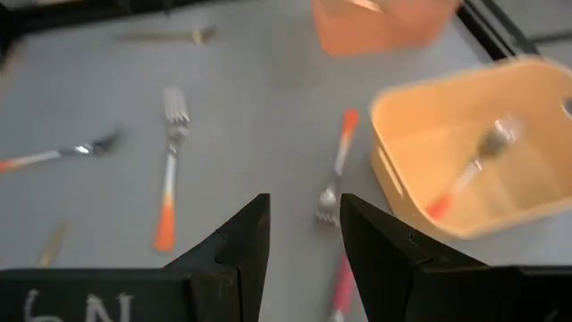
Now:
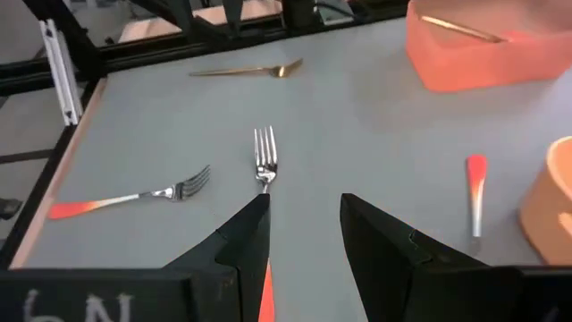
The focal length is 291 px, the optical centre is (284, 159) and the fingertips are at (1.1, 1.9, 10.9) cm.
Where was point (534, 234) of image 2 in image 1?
[379, 177]
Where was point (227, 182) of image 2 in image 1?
[140, 137]
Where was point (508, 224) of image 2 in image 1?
[363, 166]
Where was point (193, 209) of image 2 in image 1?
[108, 163]
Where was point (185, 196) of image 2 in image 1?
[101, 151]
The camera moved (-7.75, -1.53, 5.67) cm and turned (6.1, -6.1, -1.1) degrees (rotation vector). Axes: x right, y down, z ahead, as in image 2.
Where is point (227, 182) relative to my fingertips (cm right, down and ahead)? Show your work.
Match in image 1: (140, 137)
Lens distortion: small
Corrected for the turn = (140, 137) rotated by (-6.1, 6.1, 1.1) degrees = (177, 166)
Shift in x = 177 - 227 = -50 px
Pixels from centre = 177 - 284 = -107 px
Depth = (focal length · move right - pixels from centre · move ahead) / shift = (291 · (-7.75) - (-107) · 5.67) / (-50) = (-2255.25 - (-606.69)) / (-50) = -1648.56 / (-50) = 33.0 cm
Right of the camera = (x - centre x) · depth / focal length = (227 - 284) · 33.0 / 291 = -6.5 cm
Down from the camera = (y - centre y) · depth / focal length = (182 - 159) · 33.0 / 291 = 2.6 cm
Offset = (right, down, depth) - fingertips = (-6.5, 2.6, 33.0) - (1.1, 1.9, 10.9) = (-7.6, 0.7, 22.1) cm
Would closing now pinch that exact spot? no
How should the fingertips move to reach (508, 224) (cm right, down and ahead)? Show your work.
Match in image 1: (363, 166)
Lens distortion: small
Corrected for the turn = (363, 166) rotated by (-6.1, 6.1, 1.1) degrees = (398, 200)
Shift in x = 398 - 508 = -110 px
Pixels from centre = 398 - 284 = 114 px
Depth = (focal length · move right - pixels from centre · move ahead) / shift = (291 · (-7.75) - 114 · 5.67) / (-110) = (-2255.25 - 646.38) / (-110) = -2901.63 / (-110) = 26.4 cm
Right of the camera ≈ 20.6 cm
Down from the camera ≈ 6.1 cm
Offset = (right, down, depth) - fingertips = (20.6, 6.1, 26.4) - (1.1, 1.9, 10.9) = (19.5, 4.2, 15.5) cm
Would closing now pinch that exact spot? no
